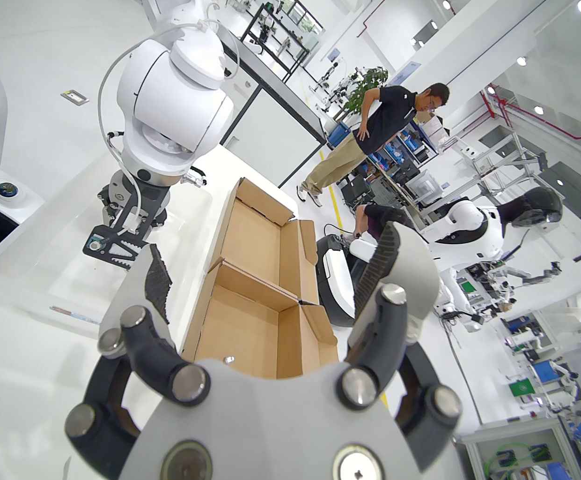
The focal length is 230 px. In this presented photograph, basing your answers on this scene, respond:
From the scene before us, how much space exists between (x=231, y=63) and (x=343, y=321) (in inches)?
66.11

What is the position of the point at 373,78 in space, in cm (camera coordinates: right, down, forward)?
(169.8, -333.1, 449.4)

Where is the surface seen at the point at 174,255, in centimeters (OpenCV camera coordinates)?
(-23.6, 3.0, 44.2)

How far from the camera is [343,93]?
5.66 metres

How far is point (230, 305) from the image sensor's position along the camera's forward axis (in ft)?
1.55

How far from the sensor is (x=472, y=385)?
3406 millimetres

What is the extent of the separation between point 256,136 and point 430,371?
111.2 cm

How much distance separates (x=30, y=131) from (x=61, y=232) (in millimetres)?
1248

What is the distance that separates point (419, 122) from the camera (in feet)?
13.71

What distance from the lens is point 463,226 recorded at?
48.65 inches

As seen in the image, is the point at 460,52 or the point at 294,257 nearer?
the point at 294,257

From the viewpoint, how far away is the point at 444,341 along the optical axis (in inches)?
145.01

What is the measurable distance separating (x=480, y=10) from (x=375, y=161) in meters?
3.14

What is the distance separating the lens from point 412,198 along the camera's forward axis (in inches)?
180.14

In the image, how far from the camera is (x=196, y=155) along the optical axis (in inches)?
10.30

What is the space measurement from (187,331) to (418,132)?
5.19 meters

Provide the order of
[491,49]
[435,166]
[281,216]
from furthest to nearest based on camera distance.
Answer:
[435,166], [491,49], [281,216]

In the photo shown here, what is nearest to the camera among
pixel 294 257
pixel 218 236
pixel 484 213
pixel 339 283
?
pixel 218 236

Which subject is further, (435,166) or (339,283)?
(435,166)

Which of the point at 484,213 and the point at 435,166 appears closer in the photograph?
the point at 484,213

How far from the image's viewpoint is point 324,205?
3378mm

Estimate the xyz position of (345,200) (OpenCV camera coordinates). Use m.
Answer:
(0.968, -0.718, 4.159)

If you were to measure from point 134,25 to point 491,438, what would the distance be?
5.80 metres
